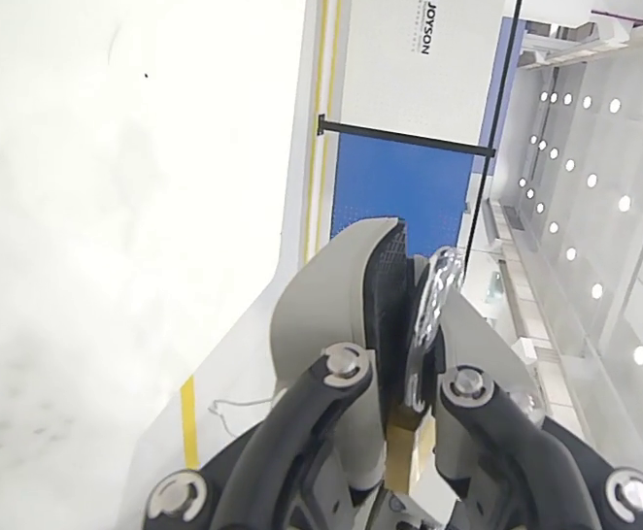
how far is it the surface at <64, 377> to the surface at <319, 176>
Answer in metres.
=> 3.10
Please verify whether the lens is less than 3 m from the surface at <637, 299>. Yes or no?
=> no
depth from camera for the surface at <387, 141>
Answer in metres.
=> 3.08
